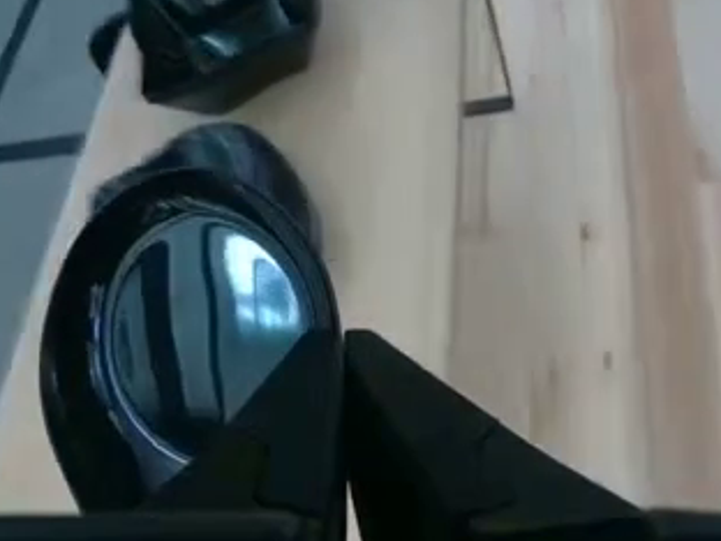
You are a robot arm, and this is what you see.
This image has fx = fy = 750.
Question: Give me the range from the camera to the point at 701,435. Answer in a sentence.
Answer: From the lens, the point at 701,435 is about 37.1 centimetres away.

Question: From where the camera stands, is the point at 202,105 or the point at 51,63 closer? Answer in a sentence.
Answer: Of the point at 51,63 and the point at 202,105, the one nearer the lens is the point at 202,105.

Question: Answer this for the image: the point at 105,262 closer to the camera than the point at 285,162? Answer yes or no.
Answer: yes

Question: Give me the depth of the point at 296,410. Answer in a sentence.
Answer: The depth of the point at 296,410 is 7.9 centimetres.

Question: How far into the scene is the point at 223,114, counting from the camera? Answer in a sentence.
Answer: Relative to the camera, the point at 223,114 sits at a depth of 36.0 centimetres.

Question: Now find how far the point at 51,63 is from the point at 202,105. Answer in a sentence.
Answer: The 3D distance between the point at 202,105 and the point at 51,63 comes to 217.6 centimetres.

